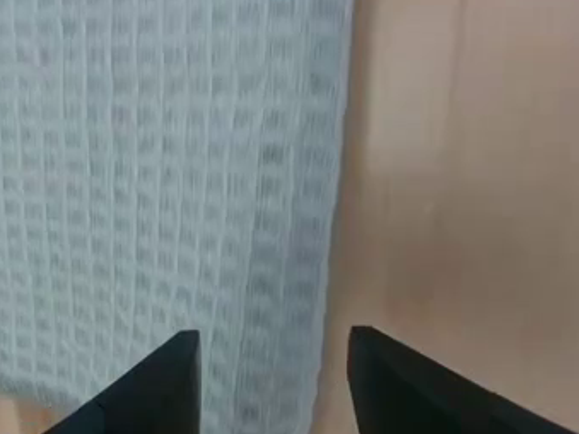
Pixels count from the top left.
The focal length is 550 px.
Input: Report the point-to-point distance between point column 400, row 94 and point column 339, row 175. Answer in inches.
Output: 0.8 inches
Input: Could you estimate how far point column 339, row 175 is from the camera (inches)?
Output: 4.9 inches
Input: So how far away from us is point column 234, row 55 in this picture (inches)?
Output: 5.0 inches
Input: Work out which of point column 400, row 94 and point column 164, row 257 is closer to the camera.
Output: Point column 400, row 94
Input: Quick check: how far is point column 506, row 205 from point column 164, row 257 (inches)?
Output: 3.2 inches
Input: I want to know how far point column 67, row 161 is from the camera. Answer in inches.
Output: 5.8 inches
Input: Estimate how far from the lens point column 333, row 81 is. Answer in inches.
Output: 4.8 inches
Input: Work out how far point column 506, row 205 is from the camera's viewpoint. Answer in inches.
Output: 4.6 inches
